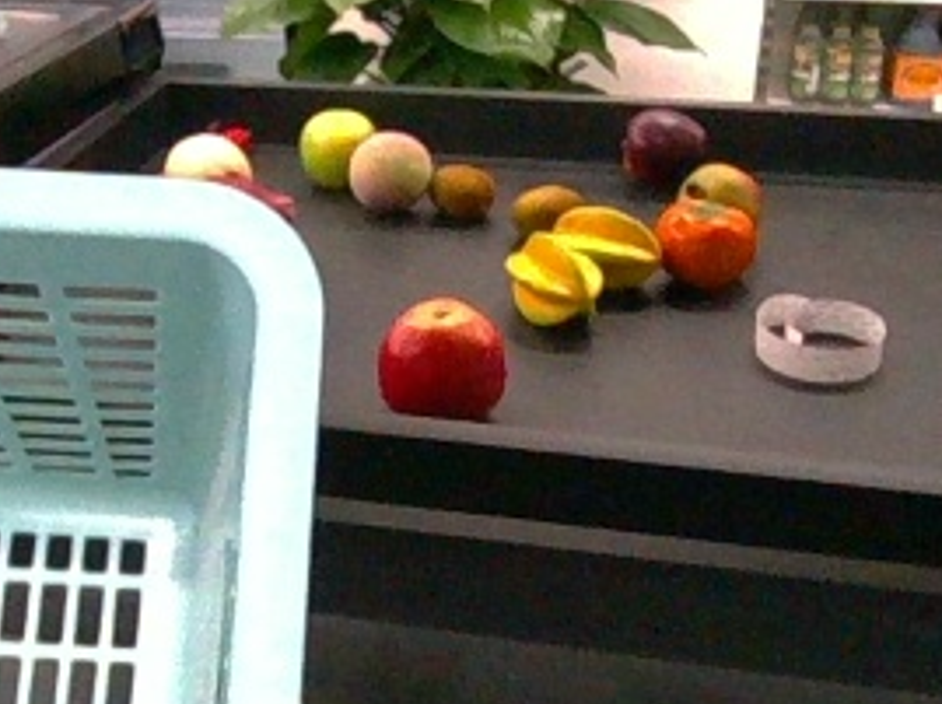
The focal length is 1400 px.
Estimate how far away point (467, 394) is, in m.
1.002
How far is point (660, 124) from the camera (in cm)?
142.6
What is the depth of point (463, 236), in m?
1.333
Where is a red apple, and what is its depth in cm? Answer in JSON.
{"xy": [442, 362], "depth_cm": 99.6}
